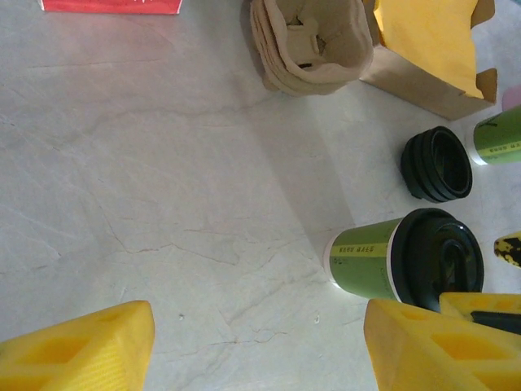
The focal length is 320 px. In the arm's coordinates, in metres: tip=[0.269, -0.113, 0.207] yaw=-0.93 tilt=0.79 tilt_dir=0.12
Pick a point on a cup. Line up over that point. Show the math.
Cup: at (366, 259)
Where the gripper would land: (152, 282)
Offset right in the picture ≈ 0.155 m
Offset up in the picture ≈ 0.018 m
Picture right, in the arm's axes = (cos(yaw), sin(yaw)) = (cos(-0.93), sin(-0.93)) = (0.598, -0.802)
Picture up, in the arm's axes = (-sin(yaw), cos(yaw)) = (0.802, 0.598)
Move = offset right × picture right + offset up × picture up = 0.155 × (0.598, -0.802) + 0.018 × (0.802, 0.598) = (0.107, -0.114) m
Target = tip + move = (0.269, -0.113) + (0.107, -0.114) = (0.376, -0.227) m
Length of the move = √(0.107² + (-0.114)²) = 0.156 m
Lined up before moving (within 0.02 m)? 0.156 ≥ 0.02, so no
